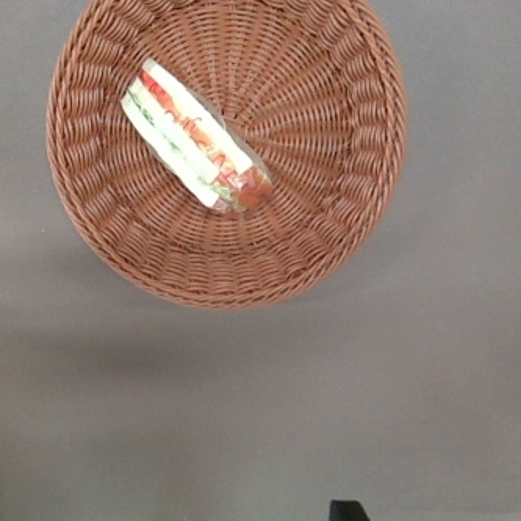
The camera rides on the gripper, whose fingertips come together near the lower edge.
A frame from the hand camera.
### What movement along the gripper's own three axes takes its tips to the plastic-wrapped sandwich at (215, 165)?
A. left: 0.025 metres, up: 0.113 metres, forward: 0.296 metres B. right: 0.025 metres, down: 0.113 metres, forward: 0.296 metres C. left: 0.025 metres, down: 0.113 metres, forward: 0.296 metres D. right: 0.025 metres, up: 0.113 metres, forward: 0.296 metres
D

